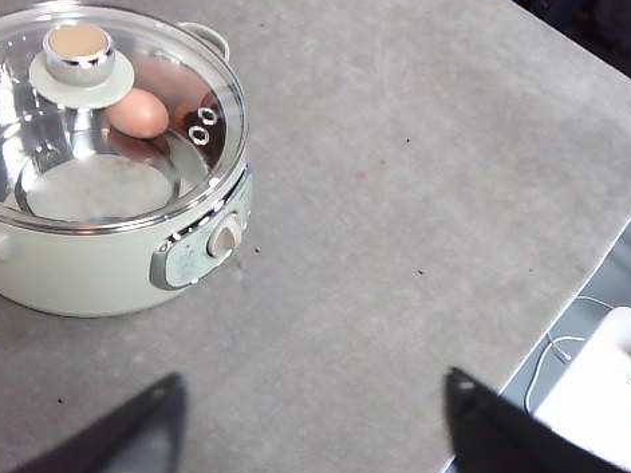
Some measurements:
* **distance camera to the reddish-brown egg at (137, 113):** 53.4 centimetres
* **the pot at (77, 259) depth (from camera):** 41.8 centimetres
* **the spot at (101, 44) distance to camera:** 42.8 centimetres
